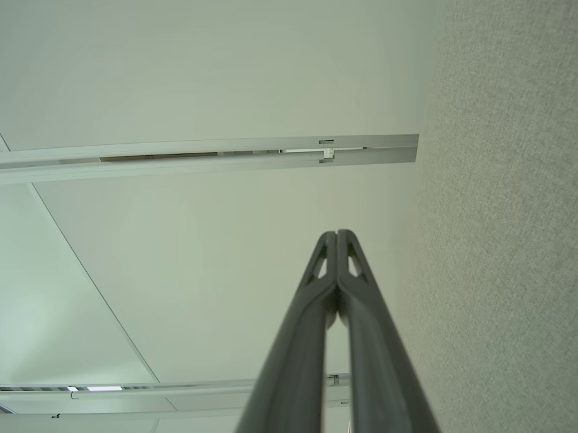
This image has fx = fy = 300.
(1) checking depth order, the surface at 62,261 or the surface at 526,353 nearer the camera?
Solution: Should be the surface at 526,353.
(2) checking depth order, the surface at 173,248 or the surface at 503,225 nearer the camera?
Solution: Should be the surface at 503,225.
(3) checking depth order, the surface at 262,288 or the surface at 361,200 nearer the camera?
Solution: Should be the surface at 361,200.
(4) distance camera the surface at 174,140
Solution: Roughly 76.2 cm.
